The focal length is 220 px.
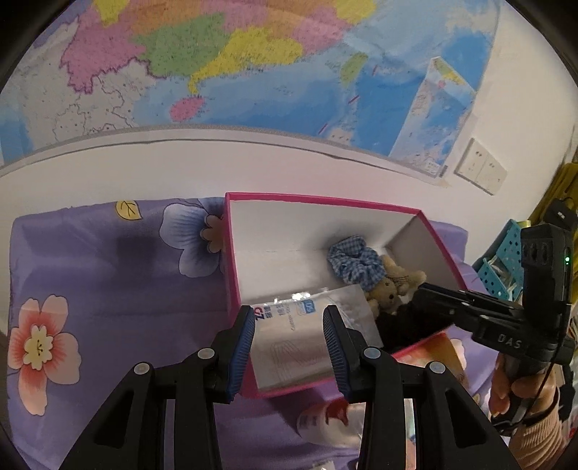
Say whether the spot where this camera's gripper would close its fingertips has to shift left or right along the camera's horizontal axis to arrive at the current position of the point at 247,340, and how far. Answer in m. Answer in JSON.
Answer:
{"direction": "left", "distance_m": 0.020}

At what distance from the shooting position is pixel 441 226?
16.58 inches

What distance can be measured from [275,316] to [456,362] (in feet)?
0.751

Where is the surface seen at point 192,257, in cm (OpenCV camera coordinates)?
(-13.0, 0.4, 27.6)

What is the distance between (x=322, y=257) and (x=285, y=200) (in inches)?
4.50

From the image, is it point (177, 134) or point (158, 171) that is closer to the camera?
point (177, 134)

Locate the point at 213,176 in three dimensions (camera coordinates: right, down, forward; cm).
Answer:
(-9.6, -9.7, 25.6)

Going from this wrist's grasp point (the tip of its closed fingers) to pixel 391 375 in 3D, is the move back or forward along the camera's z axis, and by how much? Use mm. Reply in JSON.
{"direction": "back", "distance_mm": 68}

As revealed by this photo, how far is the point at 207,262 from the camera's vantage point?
0.938 ft

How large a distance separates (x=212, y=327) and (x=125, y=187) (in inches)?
8.41

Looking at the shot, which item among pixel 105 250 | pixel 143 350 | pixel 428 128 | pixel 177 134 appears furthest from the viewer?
pixel 428 128

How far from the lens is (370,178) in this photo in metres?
0.312

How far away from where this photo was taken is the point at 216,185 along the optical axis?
10.49 inches

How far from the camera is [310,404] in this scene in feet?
0.615

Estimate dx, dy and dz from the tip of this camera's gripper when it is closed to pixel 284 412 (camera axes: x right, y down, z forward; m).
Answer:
(-0.005, 0.119, 0.046)

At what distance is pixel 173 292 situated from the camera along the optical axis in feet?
0.774

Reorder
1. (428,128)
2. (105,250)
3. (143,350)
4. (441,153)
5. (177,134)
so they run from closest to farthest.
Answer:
(143,350)
(177,134)
(105,250)
(428,128)
(441,153)

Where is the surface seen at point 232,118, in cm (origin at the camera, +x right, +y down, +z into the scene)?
(-6.3, -14.9, 20.5)

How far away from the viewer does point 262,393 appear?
11.2 cm

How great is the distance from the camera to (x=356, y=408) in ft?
0.326

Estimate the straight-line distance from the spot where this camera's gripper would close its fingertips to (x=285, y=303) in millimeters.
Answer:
99

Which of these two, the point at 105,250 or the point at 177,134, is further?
the point at 105,250

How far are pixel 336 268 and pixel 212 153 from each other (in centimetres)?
21.3

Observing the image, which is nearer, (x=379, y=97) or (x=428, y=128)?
(x=379, y=97)

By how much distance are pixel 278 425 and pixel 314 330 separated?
0.105 metres

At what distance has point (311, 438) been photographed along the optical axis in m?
0.143

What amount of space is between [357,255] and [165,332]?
0.853 feet
